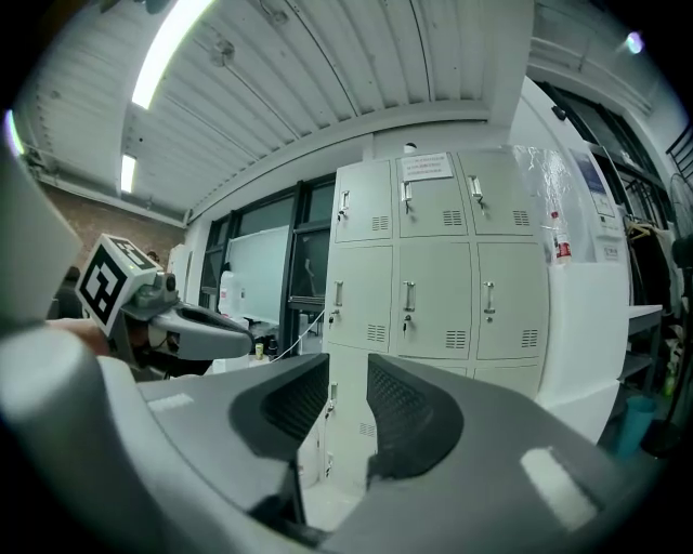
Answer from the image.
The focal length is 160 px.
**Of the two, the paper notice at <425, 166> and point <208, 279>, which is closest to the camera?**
the paper notice at <425, 166>

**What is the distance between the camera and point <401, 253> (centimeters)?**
61.0 centimeters

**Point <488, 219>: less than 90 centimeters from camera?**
yes

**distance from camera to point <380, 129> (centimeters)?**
120.5 centimeters

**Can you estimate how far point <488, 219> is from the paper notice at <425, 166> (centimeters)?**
35.6 centimeters

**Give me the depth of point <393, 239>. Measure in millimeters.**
630 millimeters

